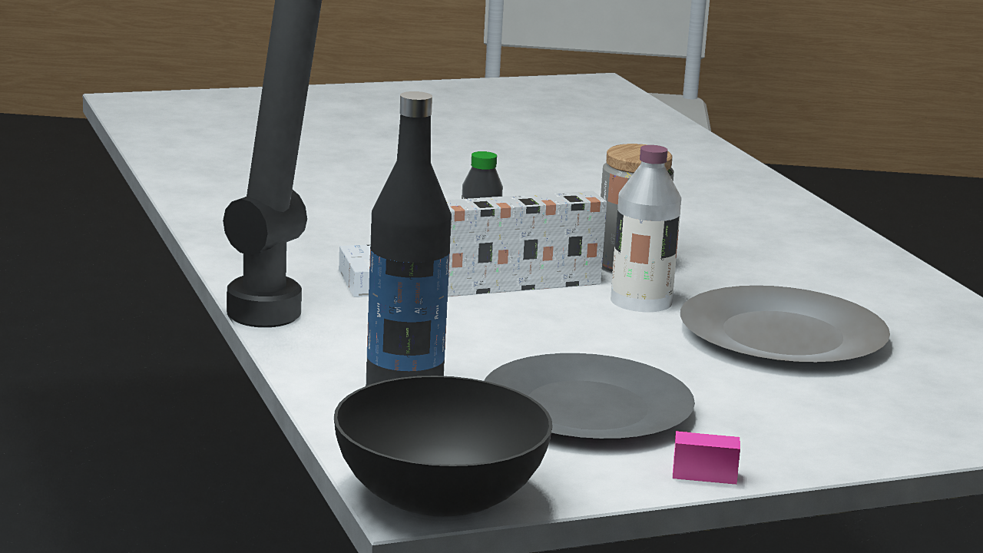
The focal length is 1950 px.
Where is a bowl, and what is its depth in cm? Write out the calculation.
Pixel: (441, 436)
Edge pixels: (339, 446), (547, 446)
Span in pixels = 547 - 339 = 208 px
Physical span ≈ 17.6 cm
Distance = focal length × physical span / span in pixels = 1950 × 17.6 / 208 = 165.0 cm
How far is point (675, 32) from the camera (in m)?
3.693
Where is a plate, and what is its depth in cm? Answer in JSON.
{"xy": [599, 394], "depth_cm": 192.7}
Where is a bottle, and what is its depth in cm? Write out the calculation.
Pixel: (409, 257)
Edge pixels: (371, 238), (449, 240)
Span in pixels = √((449 - 371)² + (240 - 238)²) = 78 px
Physical span ≈ 7.4 cm
Distance = focal length × physical span / span in pixels = 1950 × 7.4 / 78 = 185.0 cm
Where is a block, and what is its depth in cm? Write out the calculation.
Pixel: (706, 458)
Edge pixels: (673, 454), (738, 460)
Span in pixels = √((738 - 673)² + (460 - 454)²) = 65 px
Physical span ≈ 5.8 cm
Distance = focal length × physical span / span in pixels = 1950 × 5.8 / 65 = 174.0 cm
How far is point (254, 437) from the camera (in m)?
3.278
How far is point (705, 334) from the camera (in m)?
2.067
